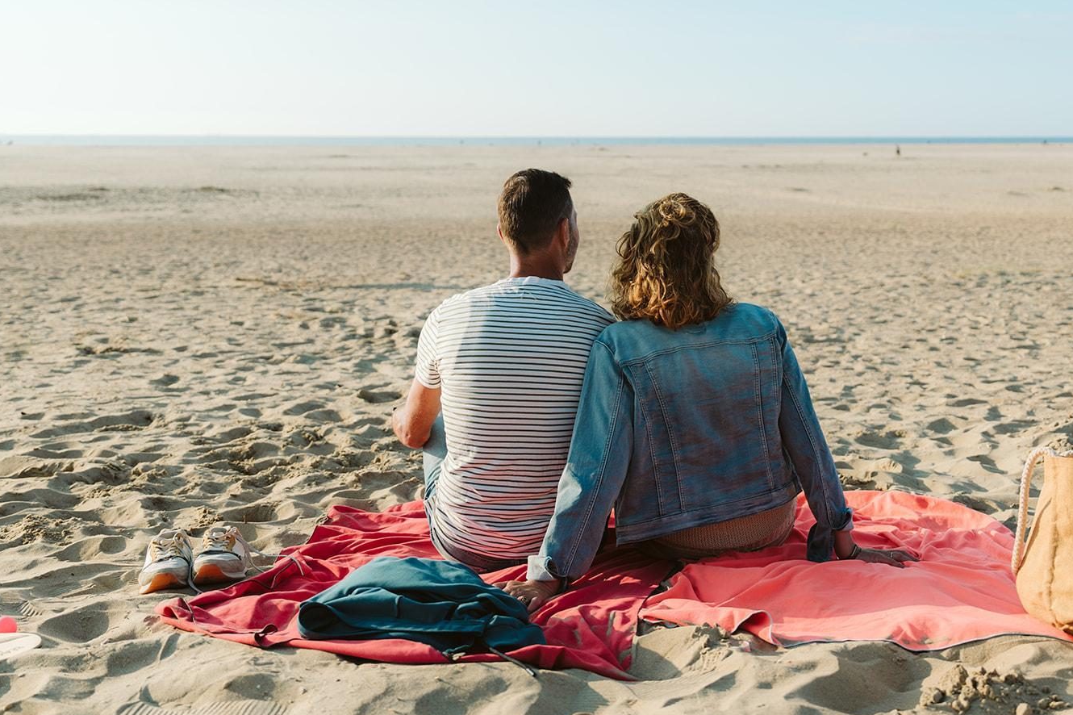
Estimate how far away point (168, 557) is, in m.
3.56
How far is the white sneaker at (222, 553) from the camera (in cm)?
360.4
